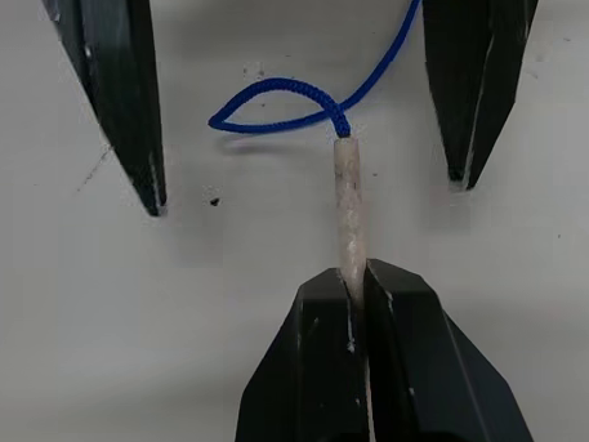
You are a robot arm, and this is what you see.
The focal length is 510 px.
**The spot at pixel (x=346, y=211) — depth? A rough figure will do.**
11 cm

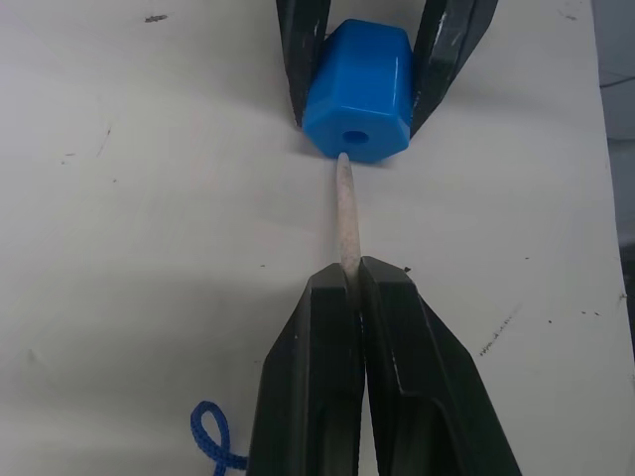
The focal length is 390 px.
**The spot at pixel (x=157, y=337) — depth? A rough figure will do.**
10 cm

